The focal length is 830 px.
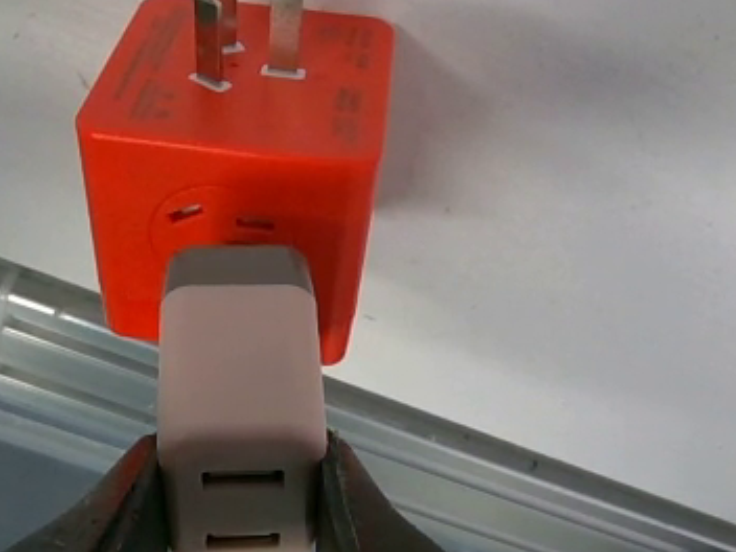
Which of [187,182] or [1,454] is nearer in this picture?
[187,182]

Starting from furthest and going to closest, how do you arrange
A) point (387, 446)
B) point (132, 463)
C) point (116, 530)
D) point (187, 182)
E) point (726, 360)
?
point (387, 446) → point (726, 360) → point (187, 182) → point (132, 463) → point (116, 530)

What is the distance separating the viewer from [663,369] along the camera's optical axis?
27.3 centimetres

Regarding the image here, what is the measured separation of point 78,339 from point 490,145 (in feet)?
0.52

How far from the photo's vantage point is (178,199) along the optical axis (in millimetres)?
162

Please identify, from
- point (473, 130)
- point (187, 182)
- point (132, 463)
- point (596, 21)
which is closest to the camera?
point (132, 463)

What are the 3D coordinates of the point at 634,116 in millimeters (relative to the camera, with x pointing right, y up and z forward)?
(64, 38, 213)

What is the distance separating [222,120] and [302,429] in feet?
0.22

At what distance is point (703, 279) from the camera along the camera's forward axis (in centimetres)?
24.6

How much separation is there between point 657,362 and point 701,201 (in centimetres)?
6.3

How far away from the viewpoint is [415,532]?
0.320 ft

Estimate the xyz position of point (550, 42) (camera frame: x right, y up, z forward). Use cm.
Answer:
(4.1, 5.3, 20.1)

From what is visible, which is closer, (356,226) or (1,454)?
(356,226)

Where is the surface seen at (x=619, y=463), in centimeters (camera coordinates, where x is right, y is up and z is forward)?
(9.2, -6.9, 30.8)

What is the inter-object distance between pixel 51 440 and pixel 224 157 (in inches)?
8.46

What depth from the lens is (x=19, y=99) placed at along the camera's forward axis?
21.8cm

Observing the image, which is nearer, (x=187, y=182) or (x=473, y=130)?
(x=187, y=182)

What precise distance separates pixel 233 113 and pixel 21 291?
0.15 m

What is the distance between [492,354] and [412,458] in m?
0.06

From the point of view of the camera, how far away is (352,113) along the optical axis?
167 mm

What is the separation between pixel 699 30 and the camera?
197 millimetres

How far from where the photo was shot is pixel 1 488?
0.35m

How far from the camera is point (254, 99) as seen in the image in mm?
166
